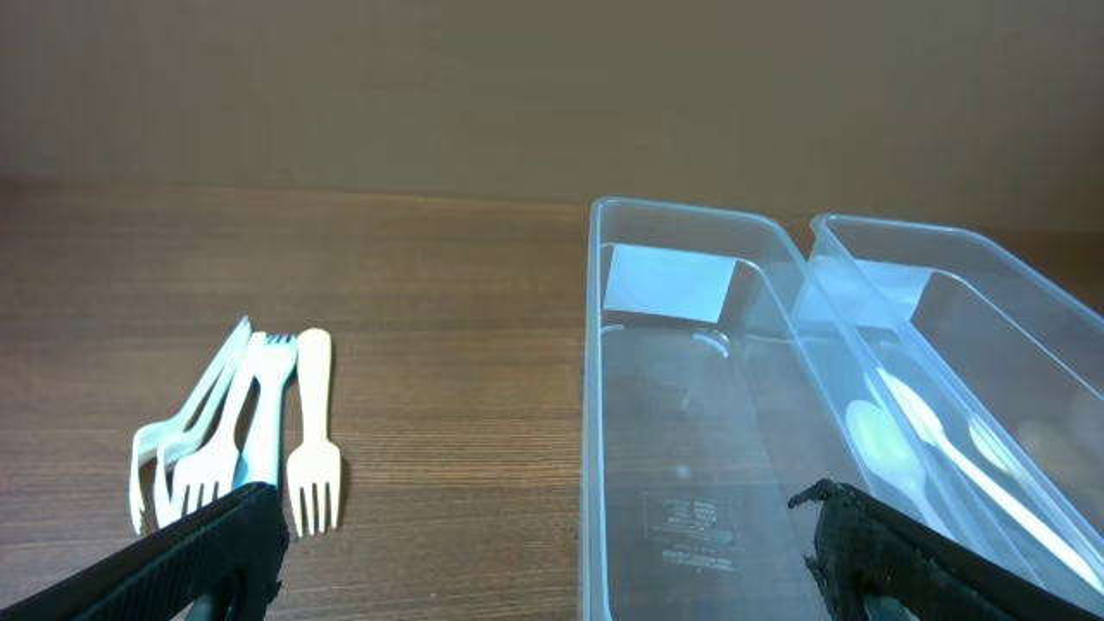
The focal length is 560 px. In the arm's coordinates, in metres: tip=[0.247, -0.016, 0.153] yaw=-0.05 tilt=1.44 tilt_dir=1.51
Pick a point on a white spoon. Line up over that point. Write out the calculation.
White spoon: pixel (1075, 559)
Going straight down, the gripper lands: below the picture
Offset right in the picture ~ 0.291 m
Offset up in the picture ~ 0.111 m
Picture right, in the arm's axes = (cos(yaw), sin(yaw)) = (cos(-0.05), sin(-0.05)) = (0.999, -0.050)
Picture up, in the arm's axes = (-sin(yaw), cos(yaw)) = (0.050, 0.999)
Move = offset right * picture right + offset up * picture up = 0.291 * (0.999, -0.050) + 0.111 * (0.050, 0.999) = (0.296, 0.096) m
New position = tip + move = (0.247, -0.016) + (0.296, 0.096) = (0.543, 0.080) m
Length of the move = sqrt(0.296**2 + 0.096**2) = 0.311 m
Already lined up (within 0.02 m)? 0.311 >= 0.02, so no
